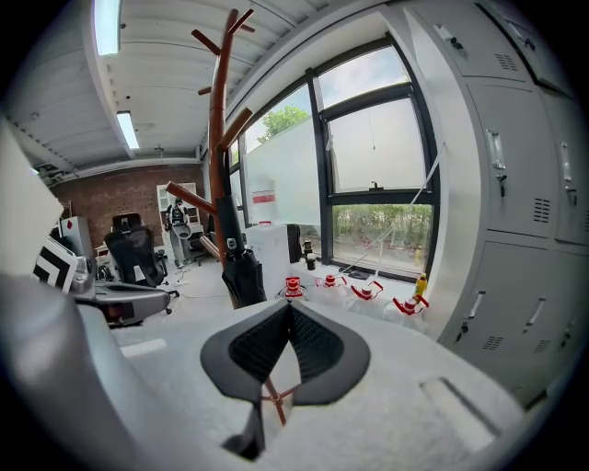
> Let me know the depth of the spot at pixel column 232, row 236. No need to be exact.
21 cm.
> Find the depth of the umbrella at pixel column 236, row 266. No need to be exact.
21 cm.
> What's the distance from my viewpoint to the spot at pixel column 271, row 226? No need to be exact.
122 cm.
> What is the distance between the camera and the spot at pixel column 191, row 268? No need to be exact.
237 cm.
> Would you say the spot at pixel column 375, row 148 lies more than 180 cm from where the camera is? Write 1 for yes and 0 for no.
0
> From the viewpoint of this shot, is the spot at pixel column 223, row 296 under 200 cm away? Write 1 for yes and 0 for no.
1
